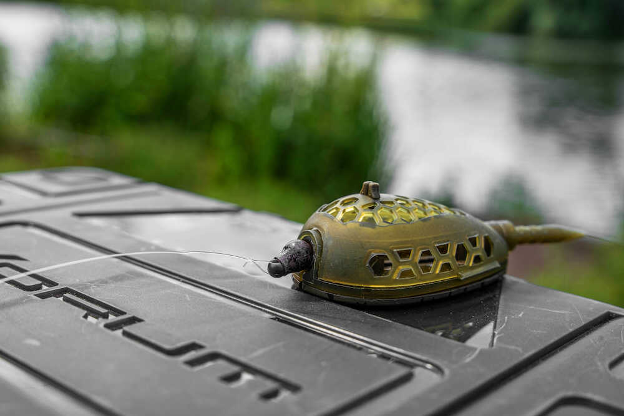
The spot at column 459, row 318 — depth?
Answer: 21.9 cm.
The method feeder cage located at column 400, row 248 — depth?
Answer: 21.8 cm.
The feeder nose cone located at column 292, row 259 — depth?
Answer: 22.3 cm.
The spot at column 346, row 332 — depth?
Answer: 20.8 cm.
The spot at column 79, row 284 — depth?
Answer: 22.4 cm.
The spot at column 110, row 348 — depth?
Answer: 19.5 cm.
